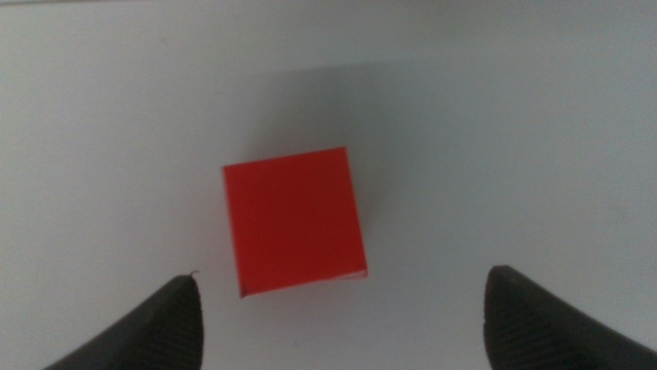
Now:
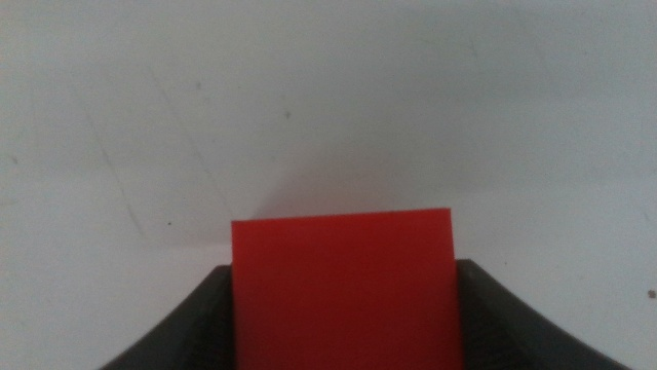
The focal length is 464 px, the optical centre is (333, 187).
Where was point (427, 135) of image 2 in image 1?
out of view
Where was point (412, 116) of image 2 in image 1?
out of view
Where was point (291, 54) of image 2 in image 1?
out of view
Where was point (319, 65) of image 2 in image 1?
out of view
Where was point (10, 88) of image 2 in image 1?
out of view
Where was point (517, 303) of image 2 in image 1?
on the gripper
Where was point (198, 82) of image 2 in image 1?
out of view
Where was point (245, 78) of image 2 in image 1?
out of view
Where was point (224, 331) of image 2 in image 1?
on the gripper
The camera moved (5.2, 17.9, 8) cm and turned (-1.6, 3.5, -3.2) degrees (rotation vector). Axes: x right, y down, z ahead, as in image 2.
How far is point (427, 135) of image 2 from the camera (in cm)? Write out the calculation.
In image 1: out of view, so can't triangulate
Depth by eye: about 15.7 cm
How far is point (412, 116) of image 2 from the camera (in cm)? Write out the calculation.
In image 1: out of view, so can't triangulate
Depth by eye: about 15.7 cm
